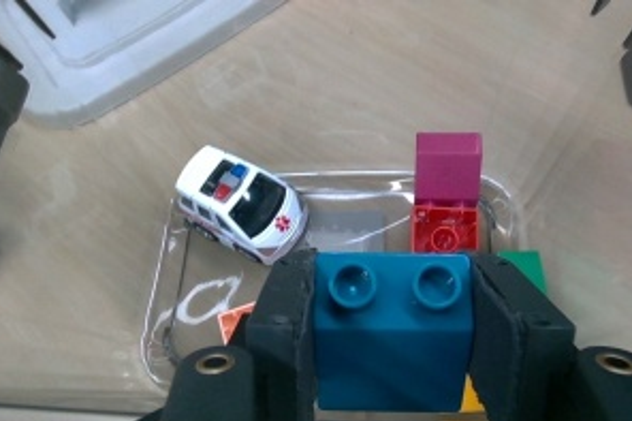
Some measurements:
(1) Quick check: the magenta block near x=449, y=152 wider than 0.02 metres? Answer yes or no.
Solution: Yes.
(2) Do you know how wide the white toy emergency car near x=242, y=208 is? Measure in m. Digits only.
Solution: 0.044
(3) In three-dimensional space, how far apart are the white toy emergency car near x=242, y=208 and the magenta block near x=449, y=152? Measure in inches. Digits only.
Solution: 4.1
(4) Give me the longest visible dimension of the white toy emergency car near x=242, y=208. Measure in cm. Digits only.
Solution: 6.6
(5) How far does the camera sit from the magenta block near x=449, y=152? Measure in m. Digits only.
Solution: 0.223
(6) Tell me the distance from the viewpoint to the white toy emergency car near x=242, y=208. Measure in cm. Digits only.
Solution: 22.3
